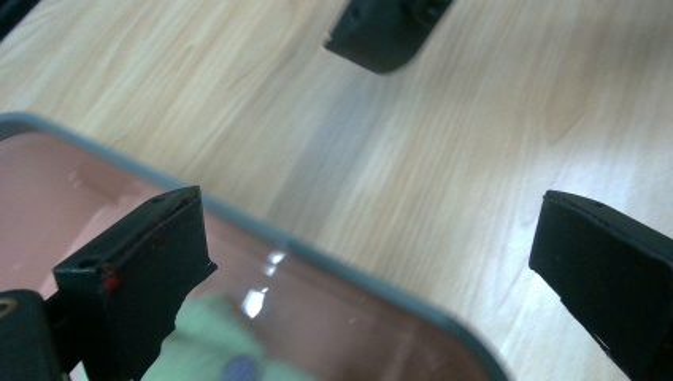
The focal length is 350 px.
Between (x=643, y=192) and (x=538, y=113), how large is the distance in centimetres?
7.3

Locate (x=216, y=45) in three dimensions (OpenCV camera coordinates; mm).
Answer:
(-100, -121, 286)

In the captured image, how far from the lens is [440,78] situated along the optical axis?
24.3 cm

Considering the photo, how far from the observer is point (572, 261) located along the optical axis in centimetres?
7.8

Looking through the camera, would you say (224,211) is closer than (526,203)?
Yes

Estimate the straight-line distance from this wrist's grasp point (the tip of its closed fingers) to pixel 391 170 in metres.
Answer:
0.114

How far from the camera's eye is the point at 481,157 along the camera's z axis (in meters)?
0.218

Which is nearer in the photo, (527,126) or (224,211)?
(224,211)

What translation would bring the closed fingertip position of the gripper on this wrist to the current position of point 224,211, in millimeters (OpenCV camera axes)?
(-55, 1, 28)

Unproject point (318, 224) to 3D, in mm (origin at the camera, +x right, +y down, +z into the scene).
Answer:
(-12, 21, 217)

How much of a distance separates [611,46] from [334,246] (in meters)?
0.233

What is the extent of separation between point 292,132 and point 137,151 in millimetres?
120

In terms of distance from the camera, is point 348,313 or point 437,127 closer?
point 348,313

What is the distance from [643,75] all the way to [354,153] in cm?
19.5

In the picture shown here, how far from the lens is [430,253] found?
201 mm

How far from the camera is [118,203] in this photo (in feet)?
0.791

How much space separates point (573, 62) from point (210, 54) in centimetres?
27.2

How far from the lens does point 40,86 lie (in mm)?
299

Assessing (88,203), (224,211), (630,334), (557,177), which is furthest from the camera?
(88,203)

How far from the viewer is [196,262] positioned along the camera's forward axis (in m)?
0.077

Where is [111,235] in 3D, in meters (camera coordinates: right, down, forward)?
(-0.041, 0.008, 0.062)

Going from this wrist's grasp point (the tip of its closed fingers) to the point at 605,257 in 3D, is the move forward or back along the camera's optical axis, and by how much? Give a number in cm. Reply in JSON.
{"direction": "back", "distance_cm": 4.4}

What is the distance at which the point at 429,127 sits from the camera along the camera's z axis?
0.755 feet

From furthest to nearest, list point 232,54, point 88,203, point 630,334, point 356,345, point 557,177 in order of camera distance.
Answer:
point 232,54 → point 88,203 → point 557,177 → point 356,345 → point 630,334

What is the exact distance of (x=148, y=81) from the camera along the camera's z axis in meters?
0.282

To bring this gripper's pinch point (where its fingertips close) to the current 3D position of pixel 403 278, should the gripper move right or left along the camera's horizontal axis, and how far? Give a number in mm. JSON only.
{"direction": "right", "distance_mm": 29}

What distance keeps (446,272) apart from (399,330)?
43mm
